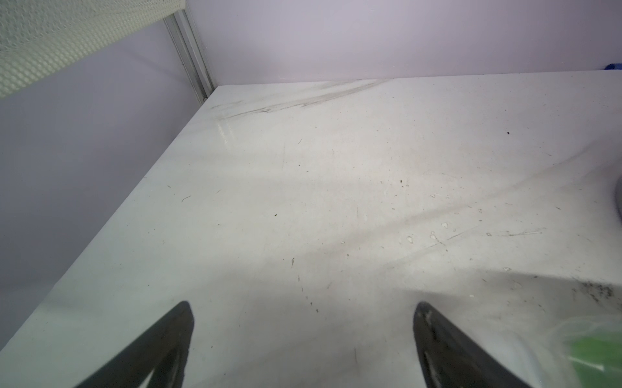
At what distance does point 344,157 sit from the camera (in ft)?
0.820

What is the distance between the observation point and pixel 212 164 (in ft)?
0.880

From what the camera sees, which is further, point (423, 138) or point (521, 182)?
point (423, 138)

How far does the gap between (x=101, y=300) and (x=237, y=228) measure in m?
0.115

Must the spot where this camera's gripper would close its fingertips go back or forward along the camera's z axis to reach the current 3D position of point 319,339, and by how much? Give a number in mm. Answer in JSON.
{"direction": "forward", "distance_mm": 48}

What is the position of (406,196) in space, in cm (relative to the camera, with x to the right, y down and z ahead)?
(9.5, 0.5, 20.6)

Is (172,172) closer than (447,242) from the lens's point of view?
No

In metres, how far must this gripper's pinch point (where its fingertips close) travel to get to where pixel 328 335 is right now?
0.064

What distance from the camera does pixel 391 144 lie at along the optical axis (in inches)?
10.05

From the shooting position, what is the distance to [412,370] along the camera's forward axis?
0.127m

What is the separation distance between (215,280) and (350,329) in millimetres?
107

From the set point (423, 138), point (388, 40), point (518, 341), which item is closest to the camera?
point (518, 341)

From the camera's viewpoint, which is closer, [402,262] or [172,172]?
[402,262]

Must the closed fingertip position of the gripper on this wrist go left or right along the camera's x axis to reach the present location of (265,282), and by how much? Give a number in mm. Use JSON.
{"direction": "left", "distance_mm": 30}

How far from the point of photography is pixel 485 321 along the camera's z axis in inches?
5.43

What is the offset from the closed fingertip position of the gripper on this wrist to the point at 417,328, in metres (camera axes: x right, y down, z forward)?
(0.049, 0.004, 0.000)

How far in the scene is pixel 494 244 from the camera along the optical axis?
0.168 metres

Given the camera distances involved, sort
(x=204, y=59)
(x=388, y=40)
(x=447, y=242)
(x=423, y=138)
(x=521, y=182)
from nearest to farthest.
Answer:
(x=447, y=242) → (x=521, y=182) → (x=423, y=138) → (x=388, y=40) → (x=204, y=59)

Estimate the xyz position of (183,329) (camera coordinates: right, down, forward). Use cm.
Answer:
(-4.9, 5.2, 8.7)

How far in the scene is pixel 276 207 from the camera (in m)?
0.214

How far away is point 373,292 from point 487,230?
10.7 centimetres

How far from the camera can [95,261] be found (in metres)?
0.199

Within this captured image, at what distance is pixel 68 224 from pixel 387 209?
30.8 centimetres

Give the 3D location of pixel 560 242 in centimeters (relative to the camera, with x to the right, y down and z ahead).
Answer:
(19.1, 3.7, 16.4)

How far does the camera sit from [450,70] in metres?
0.369

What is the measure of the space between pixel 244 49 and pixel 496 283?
0.457m
